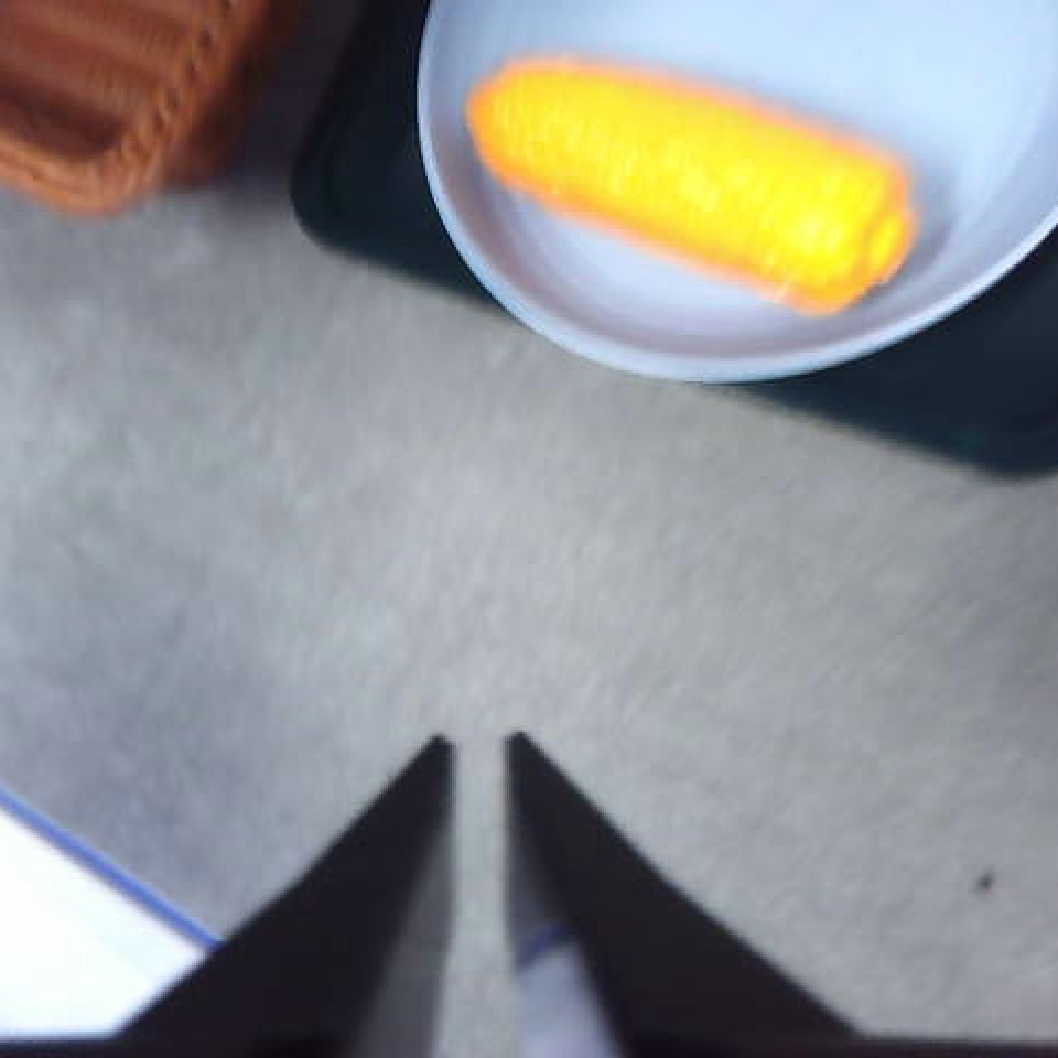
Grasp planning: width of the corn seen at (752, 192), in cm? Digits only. 4.3
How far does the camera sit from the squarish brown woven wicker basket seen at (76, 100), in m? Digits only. 0.387
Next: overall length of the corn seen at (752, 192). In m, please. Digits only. 0.130
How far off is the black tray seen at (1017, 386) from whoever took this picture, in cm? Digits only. 26.7
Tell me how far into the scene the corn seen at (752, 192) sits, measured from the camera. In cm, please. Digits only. 25.1
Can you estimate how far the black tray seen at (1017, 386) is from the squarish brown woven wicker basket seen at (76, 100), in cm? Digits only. 34.7
